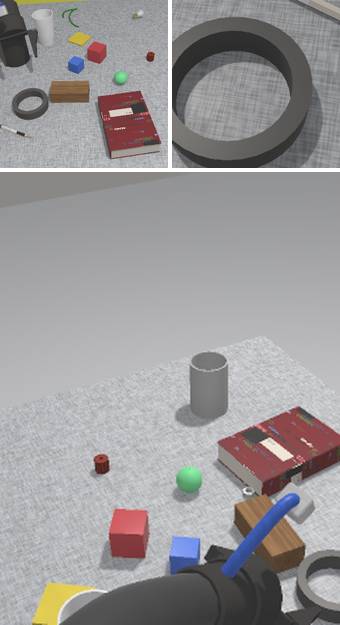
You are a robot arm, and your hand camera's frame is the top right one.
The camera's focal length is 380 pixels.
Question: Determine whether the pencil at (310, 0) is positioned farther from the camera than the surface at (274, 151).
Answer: Yep

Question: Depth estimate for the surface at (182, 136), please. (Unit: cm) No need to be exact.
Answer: Roughly 21 cm.

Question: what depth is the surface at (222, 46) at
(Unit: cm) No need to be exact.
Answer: Approximately 26 cm.

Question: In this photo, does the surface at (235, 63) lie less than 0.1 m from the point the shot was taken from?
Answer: Nope

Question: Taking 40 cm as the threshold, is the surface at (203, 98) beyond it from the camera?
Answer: Nope

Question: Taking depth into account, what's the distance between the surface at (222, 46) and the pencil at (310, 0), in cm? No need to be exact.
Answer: Best guess: 7 cm.

